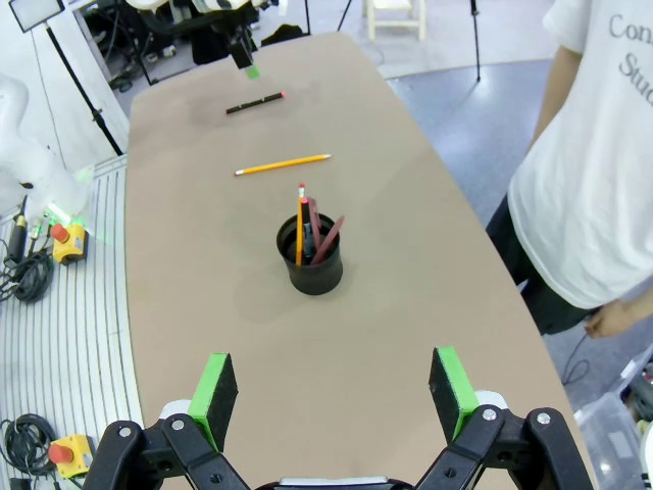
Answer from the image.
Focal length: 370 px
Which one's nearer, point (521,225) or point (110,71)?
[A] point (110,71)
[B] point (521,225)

[B] point (521,225)

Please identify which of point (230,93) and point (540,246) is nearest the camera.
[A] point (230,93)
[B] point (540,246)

[B] point (540,246)

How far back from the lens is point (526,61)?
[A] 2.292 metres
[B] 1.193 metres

[A] 2.292 metres

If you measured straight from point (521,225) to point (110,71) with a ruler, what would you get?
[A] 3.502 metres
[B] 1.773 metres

[A] 3.502 metres

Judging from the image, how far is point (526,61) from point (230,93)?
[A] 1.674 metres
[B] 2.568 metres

[B] 2.568 metres

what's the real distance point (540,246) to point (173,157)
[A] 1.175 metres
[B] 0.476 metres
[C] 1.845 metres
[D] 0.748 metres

[D] 0.748 metres

